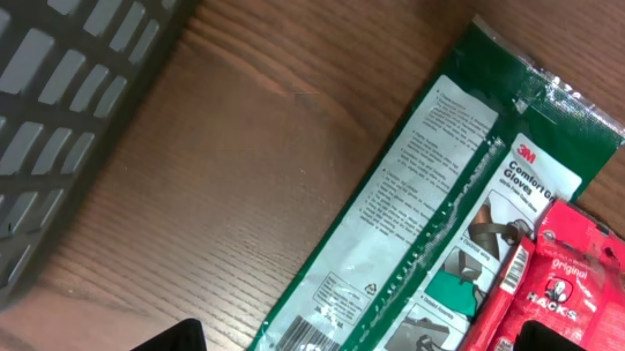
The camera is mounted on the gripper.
Question: Which of the red snack packet at (592, 289) or the white barcode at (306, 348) would a right-to-left scan of the image pass over first?
1. the red snack packet
2. the white barcode
Answer: 1.

Question: To tow the red snack packet at (592, 289) over to the white barcode, which way should the robot drag it, left or right?
1. right
2. left
Answer: 2.

Question: If a printer prints this photo starting from its top edge, which of the red snack packet at (592, 289) or the white barcode gets printed first?
1. the red snack packet
2. the white barcode
Answer: 1.

